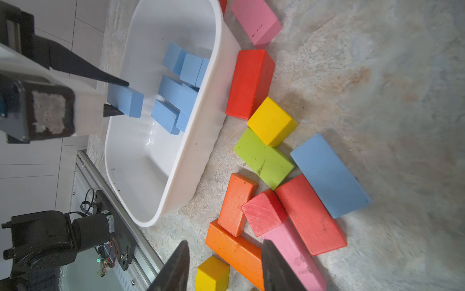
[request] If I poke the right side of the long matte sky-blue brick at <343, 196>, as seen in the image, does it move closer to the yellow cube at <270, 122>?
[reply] yes
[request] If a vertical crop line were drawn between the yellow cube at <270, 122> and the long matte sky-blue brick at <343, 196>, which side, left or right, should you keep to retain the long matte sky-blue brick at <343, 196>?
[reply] right
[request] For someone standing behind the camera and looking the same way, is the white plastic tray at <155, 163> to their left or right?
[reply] left
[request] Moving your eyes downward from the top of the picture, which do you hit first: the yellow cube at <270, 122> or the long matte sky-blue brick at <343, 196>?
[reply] the yellow cube
